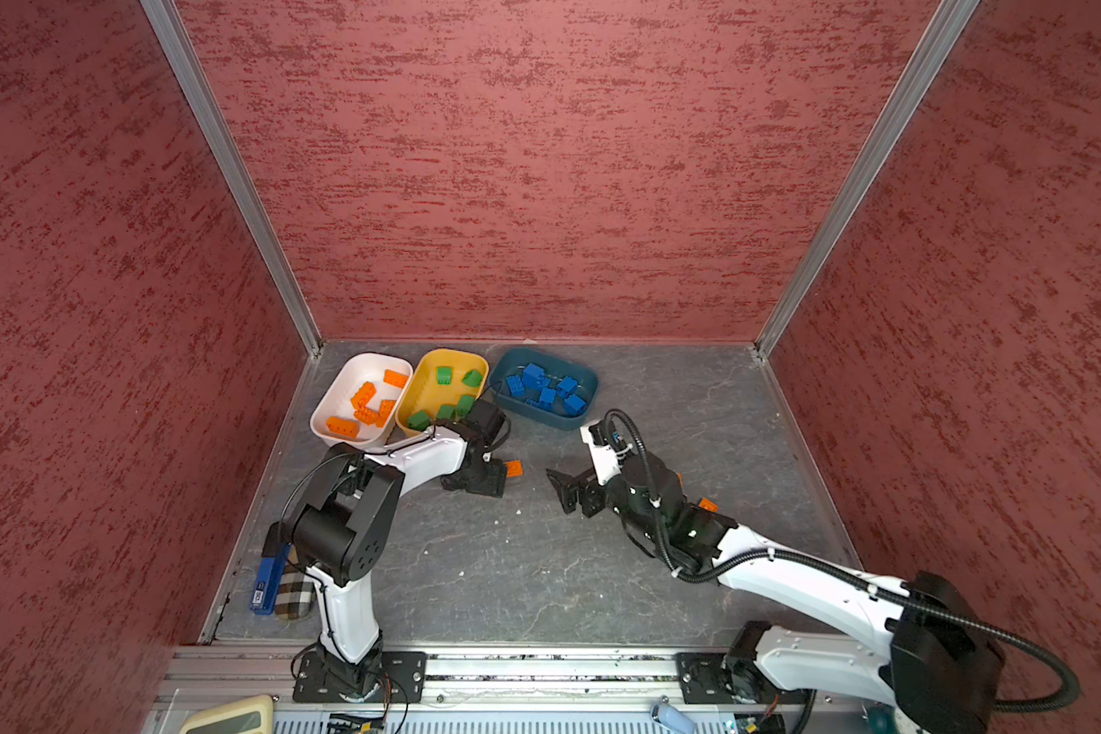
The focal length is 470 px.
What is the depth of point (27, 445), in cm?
54.3
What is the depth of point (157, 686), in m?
0.75
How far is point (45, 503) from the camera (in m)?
0.56
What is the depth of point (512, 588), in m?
0.85
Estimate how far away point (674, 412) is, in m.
1.10
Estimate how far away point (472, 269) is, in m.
1.09
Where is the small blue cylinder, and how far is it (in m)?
(665, 713), 0.694 m
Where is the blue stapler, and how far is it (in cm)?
(267, 580), 82.2 cm
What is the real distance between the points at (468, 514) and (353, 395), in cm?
40.3
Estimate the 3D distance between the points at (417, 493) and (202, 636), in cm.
44.4
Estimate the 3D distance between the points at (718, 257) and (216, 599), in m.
1.24
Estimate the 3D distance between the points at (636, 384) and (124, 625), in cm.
104.2
